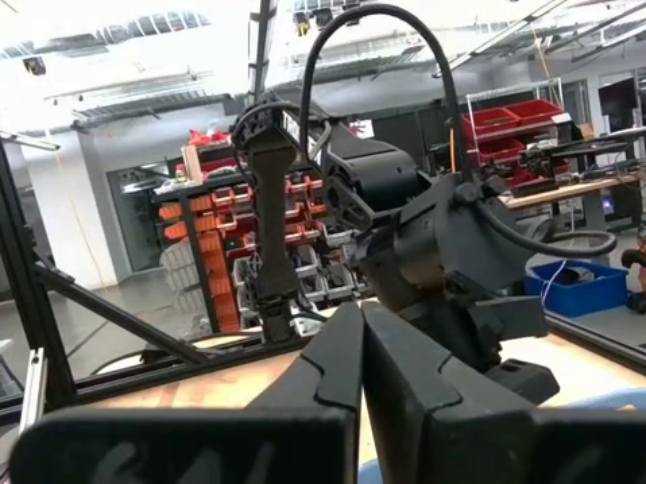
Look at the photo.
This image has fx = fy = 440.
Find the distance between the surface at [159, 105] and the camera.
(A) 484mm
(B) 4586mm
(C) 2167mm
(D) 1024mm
(B)
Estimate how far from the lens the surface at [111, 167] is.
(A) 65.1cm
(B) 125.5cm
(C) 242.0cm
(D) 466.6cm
(D)
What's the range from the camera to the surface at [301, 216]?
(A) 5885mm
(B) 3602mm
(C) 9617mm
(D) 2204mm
(D)
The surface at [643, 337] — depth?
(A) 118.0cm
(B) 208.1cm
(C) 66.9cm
(B)
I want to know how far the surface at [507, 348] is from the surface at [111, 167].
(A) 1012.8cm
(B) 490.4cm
(B)
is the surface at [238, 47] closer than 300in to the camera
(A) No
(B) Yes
(B)
